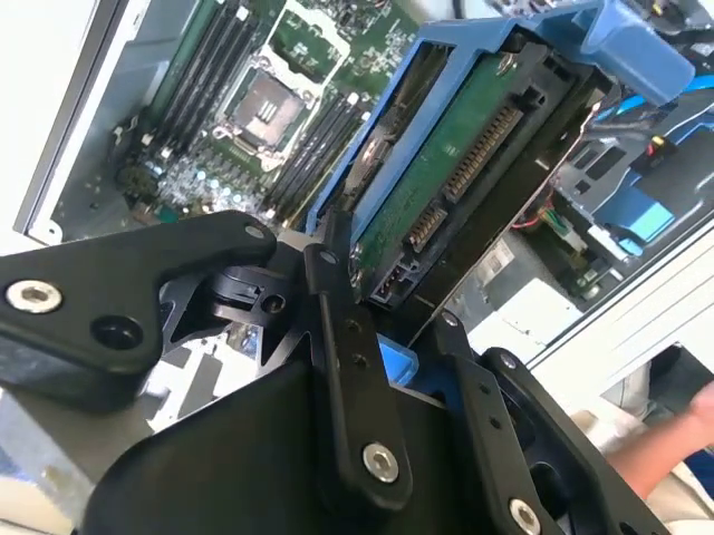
<question>Measured side to side, is the square silver processor chip larger than 110 mm?
(A) No
(B) Yes</question>
<answer>A</answer>
<question>Estimate depth: the square silver processor chip.
(A) 873 mm
(B) 211 mm
(C) 429 mm
(D) 1775 mm</question>
<answer>C</answer>
